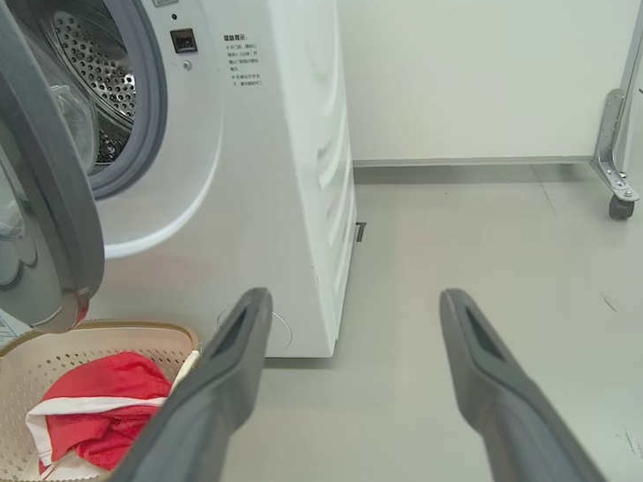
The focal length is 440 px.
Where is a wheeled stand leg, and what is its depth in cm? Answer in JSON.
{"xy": [621, 207], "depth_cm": 86.5}
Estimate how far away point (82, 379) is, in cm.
51.6
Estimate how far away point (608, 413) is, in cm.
54.3
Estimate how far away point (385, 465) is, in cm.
51.5
